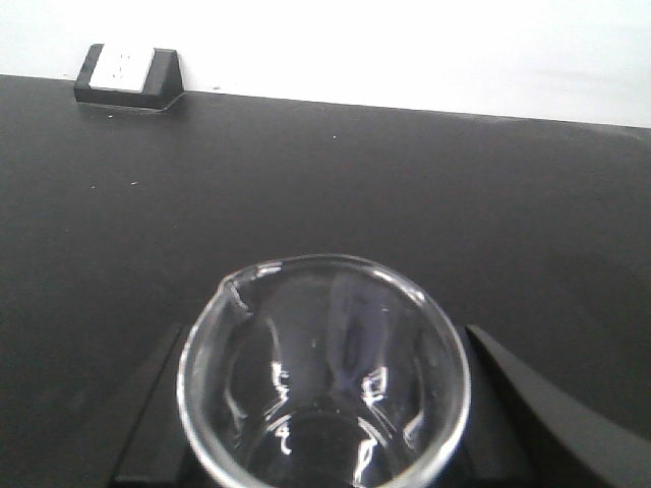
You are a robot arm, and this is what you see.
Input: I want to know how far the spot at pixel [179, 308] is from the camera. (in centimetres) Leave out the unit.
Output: 43.0
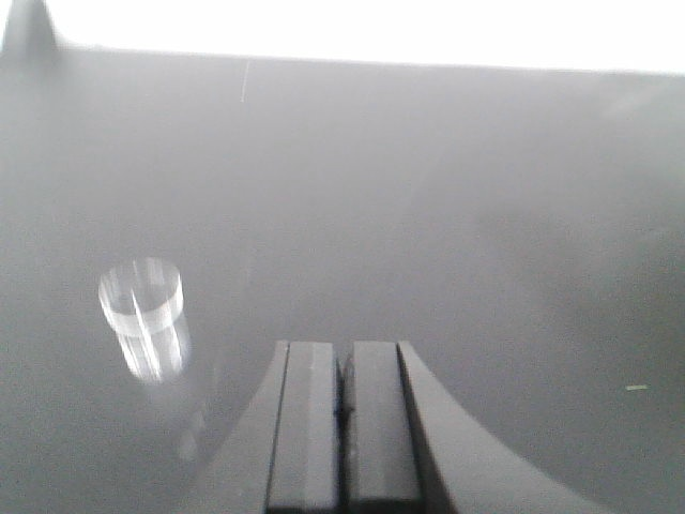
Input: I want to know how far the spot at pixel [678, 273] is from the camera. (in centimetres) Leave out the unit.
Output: 44.3
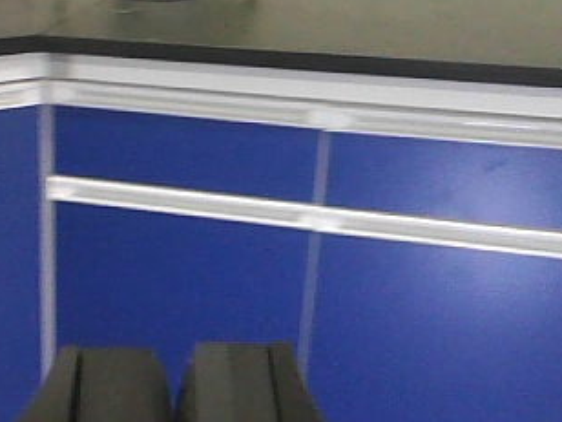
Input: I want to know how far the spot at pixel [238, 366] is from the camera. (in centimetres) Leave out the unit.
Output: 10.5
